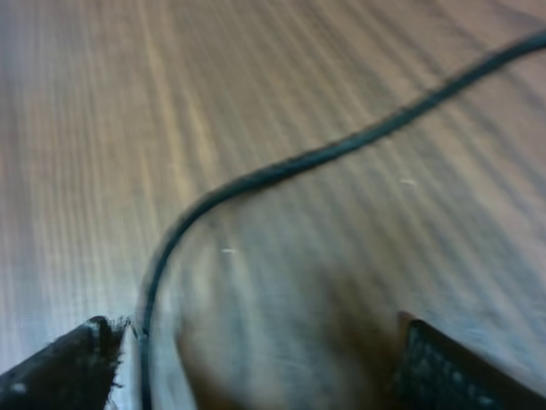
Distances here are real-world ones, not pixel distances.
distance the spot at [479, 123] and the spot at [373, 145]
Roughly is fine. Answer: 31 millimetres.
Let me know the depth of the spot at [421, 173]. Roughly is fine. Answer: 111 millimetres.
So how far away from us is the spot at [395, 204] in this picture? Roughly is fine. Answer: 110 millimetres.
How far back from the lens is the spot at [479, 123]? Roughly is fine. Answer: 111 millimetres.
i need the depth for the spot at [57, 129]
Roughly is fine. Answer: 144 millimetres.
